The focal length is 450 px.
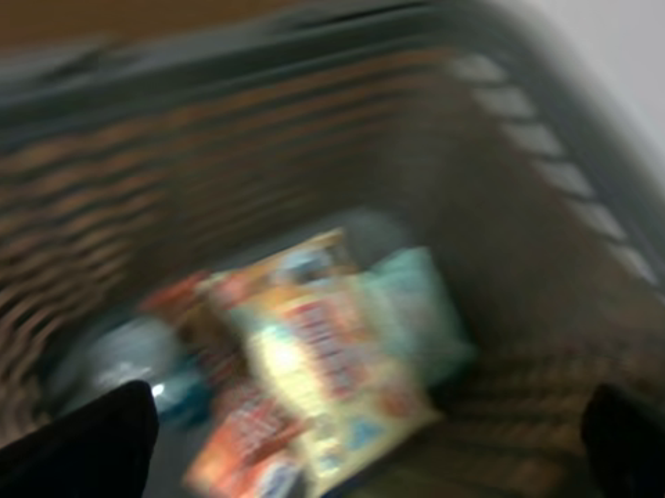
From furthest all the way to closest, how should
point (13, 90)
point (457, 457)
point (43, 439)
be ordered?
point (457, 457)
point (13, 90)
point (43, 439)

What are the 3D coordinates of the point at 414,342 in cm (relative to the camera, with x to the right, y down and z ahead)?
(7.9, 8.9, 42.3)

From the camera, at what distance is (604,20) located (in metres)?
0.47

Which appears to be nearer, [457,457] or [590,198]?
[590,198]

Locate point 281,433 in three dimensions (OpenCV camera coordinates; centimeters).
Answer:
(-3.9, 14.6, 35.8)

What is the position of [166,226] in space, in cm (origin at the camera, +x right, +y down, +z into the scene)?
(-12.1, -1.7, 34.0)

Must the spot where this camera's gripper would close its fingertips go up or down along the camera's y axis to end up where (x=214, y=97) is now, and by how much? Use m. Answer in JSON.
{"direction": "up", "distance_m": 0.118}

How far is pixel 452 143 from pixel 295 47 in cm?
15.2

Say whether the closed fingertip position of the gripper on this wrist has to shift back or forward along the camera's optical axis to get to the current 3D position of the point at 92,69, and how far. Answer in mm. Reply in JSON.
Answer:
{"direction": "forward", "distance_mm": 120}

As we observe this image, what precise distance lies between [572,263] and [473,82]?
0.471 ft

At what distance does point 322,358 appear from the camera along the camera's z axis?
380 mm

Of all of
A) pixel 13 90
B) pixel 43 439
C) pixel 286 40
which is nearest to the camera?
pixel 43 439

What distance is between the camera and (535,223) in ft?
1.04

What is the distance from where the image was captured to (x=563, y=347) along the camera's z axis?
1.087 feet

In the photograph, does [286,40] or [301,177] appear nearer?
[286,40]

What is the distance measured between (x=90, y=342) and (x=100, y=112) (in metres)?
0.23

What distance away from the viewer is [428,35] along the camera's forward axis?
28.3cm

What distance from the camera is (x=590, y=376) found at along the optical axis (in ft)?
0.95

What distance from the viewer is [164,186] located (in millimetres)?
298

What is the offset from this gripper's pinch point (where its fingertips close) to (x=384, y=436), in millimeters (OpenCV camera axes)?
(37, 123, 278)

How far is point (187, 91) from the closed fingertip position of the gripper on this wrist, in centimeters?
20.8

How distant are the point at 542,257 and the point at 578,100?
0.375ft

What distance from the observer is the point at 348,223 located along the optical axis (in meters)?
0.46

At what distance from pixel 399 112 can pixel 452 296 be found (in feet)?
0.64

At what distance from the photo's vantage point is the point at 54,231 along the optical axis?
0.29m

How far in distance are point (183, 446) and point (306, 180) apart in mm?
240

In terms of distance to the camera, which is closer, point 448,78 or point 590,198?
point 590,198
